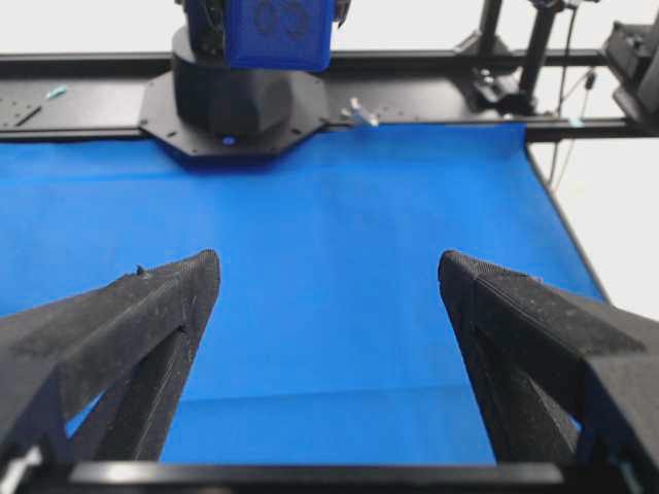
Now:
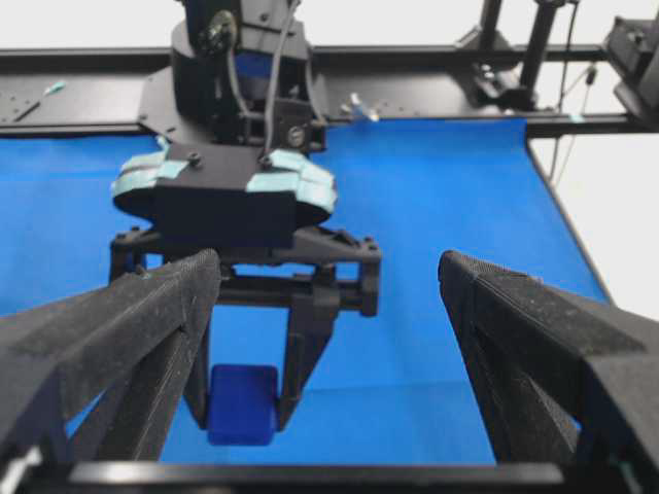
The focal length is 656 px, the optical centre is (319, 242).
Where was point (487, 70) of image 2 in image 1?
[486, 75]
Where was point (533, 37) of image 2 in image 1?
[533, 42]
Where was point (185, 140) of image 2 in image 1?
[187, 144]
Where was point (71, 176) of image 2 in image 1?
[72, 180]
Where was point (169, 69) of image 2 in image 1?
[170, 74]
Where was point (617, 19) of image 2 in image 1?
[616, 24]
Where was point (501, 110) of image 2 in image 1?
[501, 115]
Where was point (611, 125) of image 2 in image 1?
[610, 129]
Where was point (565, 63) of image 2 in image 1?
[564, 67]
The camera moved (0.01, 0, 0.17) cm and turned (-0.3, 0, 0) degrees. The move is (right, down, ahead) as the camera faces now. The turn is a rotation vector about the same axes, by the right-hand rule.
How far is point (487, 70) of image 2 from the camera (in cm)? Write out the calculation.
Match in image 1: (486, 75)
Lens distortion: small
With the camera's turn undone = (486, 75) rotated by (0.3, 0, 0) degrees = (486, 71)
Disparity in x = 486 - 487 = -1 px, too small to triangulate
Depth ~ 84.9 cm
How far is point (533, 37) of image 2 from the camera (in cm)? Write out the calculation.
Match in image 1: (533, 42)
Lens distortion: small
With the camera's turn undone = (533, 42) rotated by (0.3, 0, 0) degrees = (533, 38)
Disparity in y = 38 - 37 = 1 px, too small to triangulate
Depth ~ 79.0 cm
